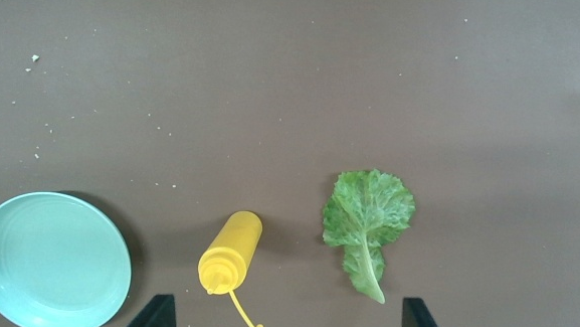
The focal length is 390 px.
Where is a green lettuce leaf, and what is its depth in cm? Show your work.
Pixel: (370, 207)
Edges: (348, 272), (380, 173)
Size in pixels = sqrt((380 - 348)^2 + (272 - 173)^2) = 104 px
Real size ≈ 13.8 cm
Distance = focal length * real size / size in pixels = 390 * 13.8 / 104 = 51.8 cm
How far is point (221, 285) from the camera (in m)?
0.367
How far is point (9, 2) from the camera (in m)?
0.466
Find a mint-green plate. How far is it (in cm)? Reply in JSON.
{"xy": [61, 259], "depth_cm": 51.9}
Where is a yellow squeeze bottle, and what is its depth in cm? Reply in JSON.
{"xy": [222, 266], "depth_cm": 36.7}
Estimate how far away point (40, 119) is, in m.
0.490
